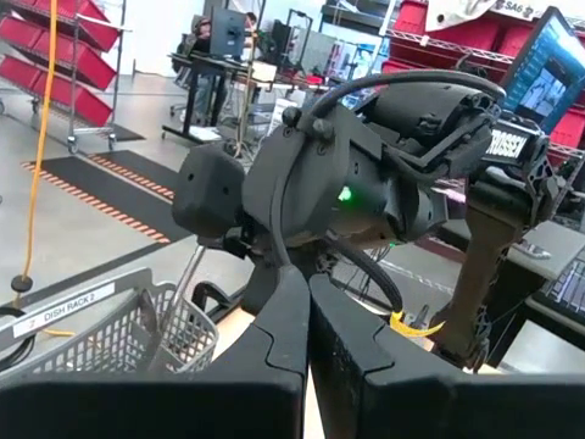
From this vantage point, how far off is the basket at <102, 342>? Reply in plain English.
About 0.40 metres from the camera.
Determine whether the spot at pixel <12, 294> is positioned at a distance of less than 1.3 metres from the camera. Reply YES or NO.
NO
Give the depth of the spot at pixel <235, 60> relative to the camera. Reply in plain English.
Roughly 4.12 metres.
